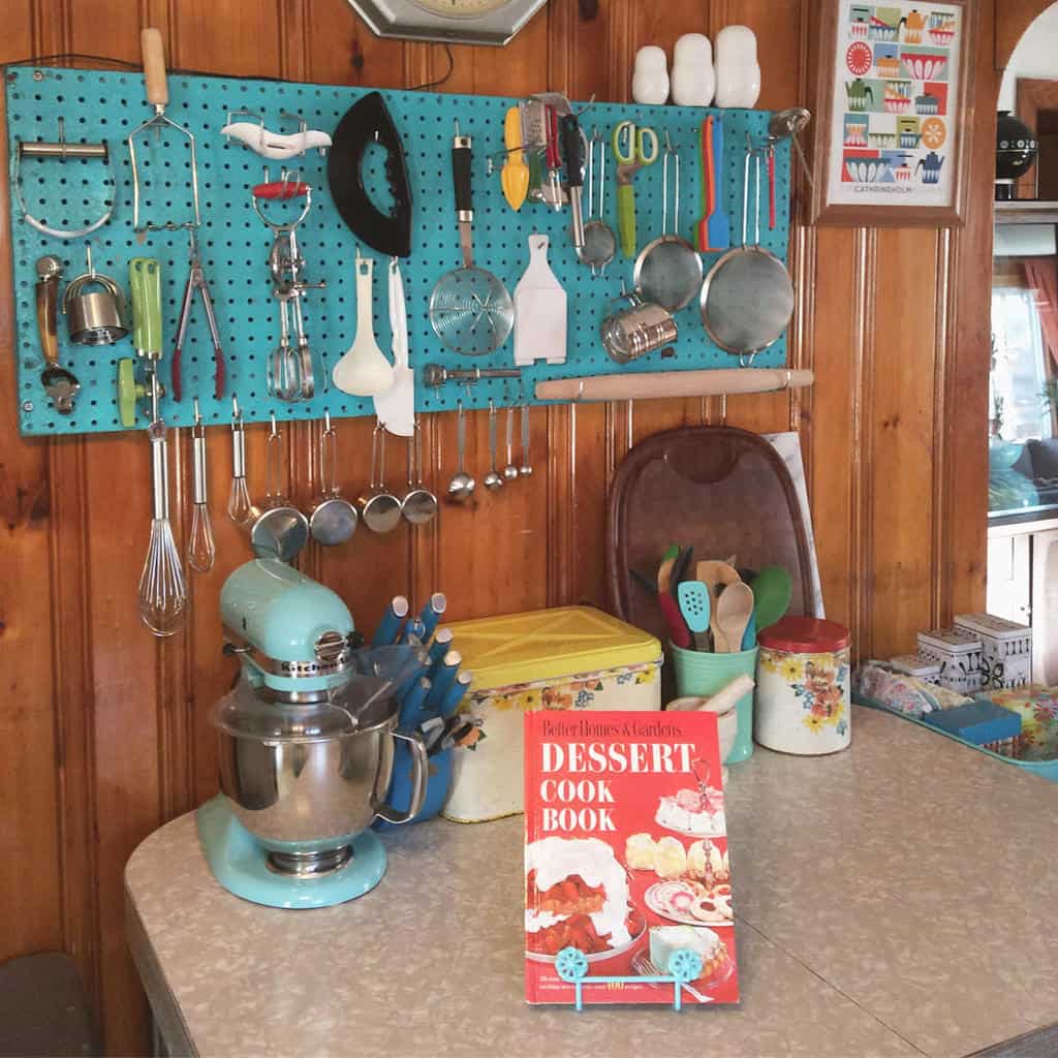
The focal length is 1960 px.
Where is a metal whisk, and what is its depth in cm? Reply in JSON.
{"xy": [161, 549], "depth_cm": 231.4}
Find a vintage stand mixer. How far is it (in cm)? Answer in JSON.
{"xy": [303, 745], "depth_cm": 206.9}
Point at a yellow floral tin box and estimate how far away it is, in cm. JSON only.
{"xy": [539, 682], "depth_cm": 233.5}
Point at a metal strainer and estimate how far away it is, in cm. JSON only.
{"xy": [470, 285], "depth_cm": 246.0}
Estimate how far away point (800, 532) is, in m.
2.732
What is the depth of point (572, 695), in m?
2.361
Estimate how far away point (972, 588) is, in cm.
302.0
